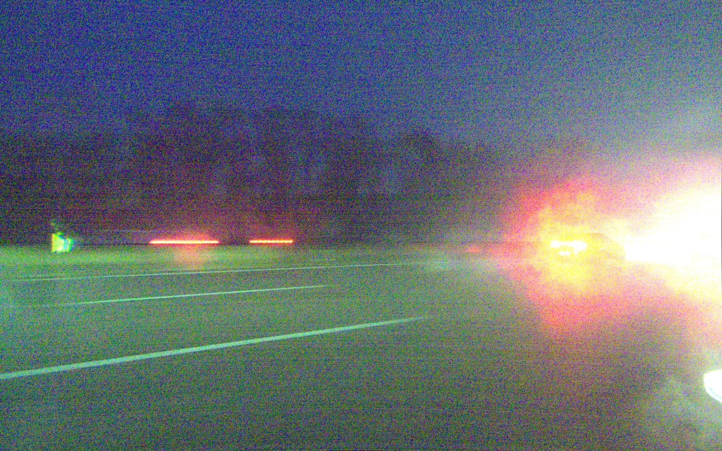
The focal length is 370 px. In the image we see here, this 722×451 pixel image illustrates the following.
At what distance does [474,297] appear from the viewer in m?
7.96

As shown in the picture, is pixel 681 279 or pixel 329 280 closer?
pixel 329 280

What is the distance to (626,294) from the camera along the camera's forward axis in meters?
8.68

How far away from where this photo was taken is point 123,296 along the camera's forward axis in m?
7.34

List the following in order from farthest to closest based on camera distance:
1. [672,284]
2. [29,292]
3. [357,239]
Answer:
[357,239] → [672,284] → [29,292]

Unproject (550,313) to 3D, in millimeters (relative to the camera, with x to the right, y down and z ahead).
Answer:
(3316, 1458, 6565)

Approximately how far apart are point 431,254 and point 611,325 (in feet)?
37.8

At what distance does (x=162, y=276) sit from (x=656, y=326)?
10.8 metres

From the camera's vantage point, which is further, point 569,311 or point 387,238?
point 387,238

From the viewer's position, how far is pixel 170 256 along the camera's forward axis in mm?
12008

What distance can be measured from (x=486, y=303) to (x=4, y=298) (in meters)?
9.06

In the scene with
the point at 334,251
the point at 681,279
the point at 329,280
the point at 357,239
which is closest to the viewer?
the point at 329,280

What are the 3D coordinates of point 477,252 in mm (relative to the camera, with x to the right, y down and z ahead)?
(5898, 1211, 19236)

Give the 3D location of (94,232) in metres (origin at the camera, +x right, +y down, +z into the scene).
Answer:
(-7.93, 0.13, 10.88)

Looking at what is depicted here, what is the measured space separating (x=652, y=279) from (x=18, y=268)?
59.4ft

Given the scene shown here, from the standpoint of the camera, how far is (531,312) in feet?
21.9

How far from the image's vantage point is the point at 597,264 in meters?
16.0

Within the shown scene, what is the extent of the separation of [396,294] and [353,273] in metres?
3.61

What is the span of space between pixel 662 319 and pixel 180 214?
38.4m

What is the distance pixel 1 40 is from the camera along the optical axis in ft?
3.68

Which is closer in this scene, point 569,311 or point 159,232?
point 569,311

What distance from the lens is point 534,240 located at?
672 inches

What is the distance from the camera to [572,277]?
37.2ft
